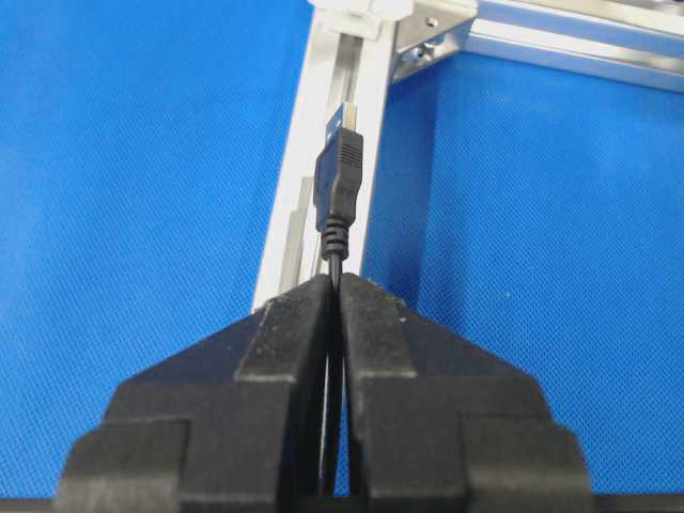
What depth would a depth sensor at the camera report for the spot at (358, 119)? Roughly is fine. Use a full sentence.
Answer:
The spot at (358, 119) lies at roughly 224 mm from the camera.
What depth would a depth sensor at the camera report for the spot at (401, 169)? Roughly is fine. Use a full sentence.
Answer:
The spot at (401, 169) lies at roughly 250 mm from the camera.
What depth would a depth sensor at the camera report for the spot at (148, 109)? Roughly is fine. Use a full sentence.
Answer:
The spot at (148, 109) lies at roughly 249 mm from the camera.
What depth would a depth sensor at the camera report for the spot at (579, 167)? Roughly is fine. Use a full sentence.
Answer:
The spot at (579, 167) lies at roughly 259 mm from the camera.
